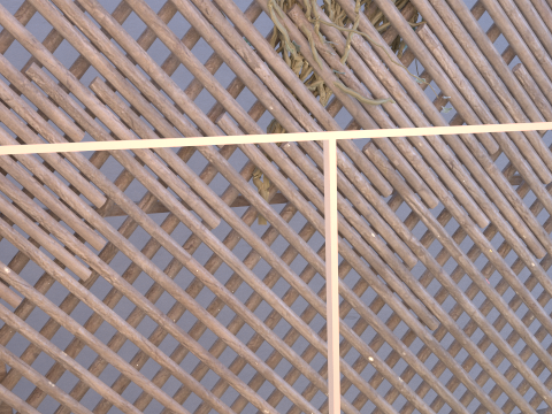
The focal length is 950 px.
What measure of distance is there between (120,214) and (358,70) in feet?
2.36

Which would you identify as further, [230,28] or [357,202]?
[357,202]

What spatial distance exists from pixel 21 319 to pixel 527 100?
1547 mm

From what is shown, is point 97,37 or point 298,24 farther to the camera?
point 298,24

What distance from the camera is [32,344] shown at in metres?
2.41

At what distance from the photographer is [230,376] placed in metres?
2.57

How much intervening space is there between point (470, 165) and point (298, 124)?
55 centimetres

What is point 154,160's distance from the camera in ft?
8.06

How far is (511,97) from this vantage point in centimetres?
289

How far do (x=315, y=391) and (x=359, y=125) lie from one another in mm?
733

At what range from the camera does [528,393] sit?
4.59 meters

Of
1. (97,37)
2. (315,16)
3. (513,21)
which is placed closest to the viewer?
(97,37)

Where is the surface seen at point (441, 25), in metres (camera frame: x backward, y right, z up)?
(-2.77, 0.44, 0.45)

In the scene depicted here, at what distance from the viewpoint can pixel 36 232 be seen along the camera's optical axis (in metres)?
2.34

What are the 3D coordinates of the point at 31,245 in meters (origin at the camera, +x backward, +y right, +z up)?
(-2.34, -0.58, -0.10)

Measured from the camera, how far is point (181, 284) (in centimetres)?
401

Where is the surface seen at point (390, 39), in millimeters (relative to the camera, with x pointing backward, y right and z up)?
(-2777, 305, 414)

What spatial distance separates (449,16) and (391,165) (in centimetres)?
39

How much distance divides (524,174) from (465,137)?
24cm

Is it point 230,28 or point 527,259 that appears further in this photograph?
point 527,259

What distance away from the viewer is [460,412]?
2904 millimetres

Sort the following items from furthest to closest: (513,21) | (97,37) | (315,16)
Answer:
1. (513,21)
2. (315,16)
3. (97,37)

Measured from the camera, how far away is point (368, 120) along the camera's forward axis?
8.84ft
